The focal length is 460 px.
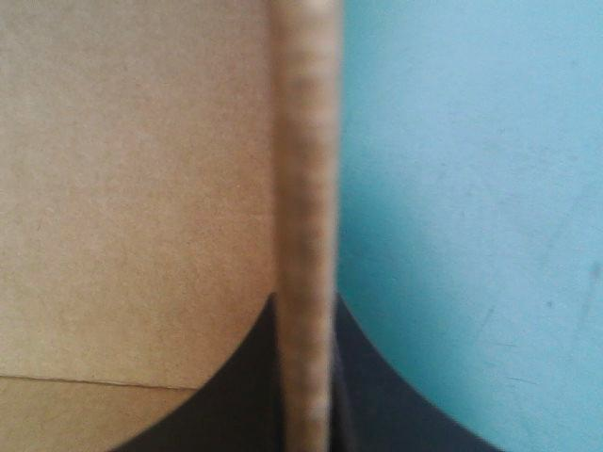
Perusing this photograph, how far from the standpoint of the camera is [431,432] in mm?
64

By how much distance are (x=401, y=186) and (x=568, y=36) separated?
6.29 inches

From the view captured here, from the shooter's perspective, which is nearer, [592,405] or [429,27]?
[592,405]

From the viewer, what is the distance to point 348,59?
37.4cm

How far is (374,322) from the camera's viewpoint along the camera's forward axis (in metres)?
0.336

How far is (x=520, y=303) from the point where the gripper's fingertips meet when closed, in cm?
24.6

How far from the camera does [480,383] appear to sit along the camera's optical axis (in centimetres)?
31.4

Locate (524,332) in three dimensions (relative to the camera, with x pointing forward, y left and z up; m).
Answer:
(0.313, -0.149, -0.086)

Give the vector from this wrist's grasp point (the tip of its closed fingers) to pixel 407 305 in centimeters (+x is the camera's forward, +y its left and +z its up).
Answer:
(21.1, -7.5, -4.0)

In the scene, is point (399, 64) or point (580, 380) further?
point (399, 64)

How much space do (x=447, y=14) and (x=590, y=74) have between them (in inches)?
4.36

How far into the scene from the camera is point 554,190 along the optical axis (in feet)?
1.062

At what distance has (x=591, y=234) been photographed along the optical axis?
31.4 centimetres

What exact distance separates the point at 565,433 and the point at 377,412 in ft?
0.989

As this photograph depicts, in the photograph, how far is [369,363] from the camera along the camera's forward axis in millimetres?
85

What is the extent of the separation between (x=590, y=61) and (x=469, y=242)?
15.3cm

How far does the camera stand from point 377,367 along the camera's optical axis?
0.276ft

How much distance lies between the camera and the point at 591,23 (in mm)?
336

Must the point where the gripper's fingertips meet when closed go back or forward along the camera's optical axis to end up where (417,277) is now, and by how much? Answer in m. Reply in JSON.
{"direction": "forward", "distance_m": 0.212}

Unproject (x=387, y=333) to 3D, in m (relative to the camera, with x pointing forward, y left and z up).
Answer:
(0.333, -0.062, -0.093)

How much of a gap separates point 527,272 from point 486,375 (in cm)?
7.4

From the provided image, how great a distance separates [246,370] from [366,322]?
0.268 m

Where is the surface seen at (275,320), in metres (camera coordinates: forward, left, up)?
(0.102, 0.005, -0.025)

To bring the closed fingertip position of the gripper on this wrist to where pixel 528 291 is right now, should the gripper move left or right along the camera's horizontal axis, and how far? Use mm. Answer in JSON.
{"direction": "right", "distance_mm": 152}
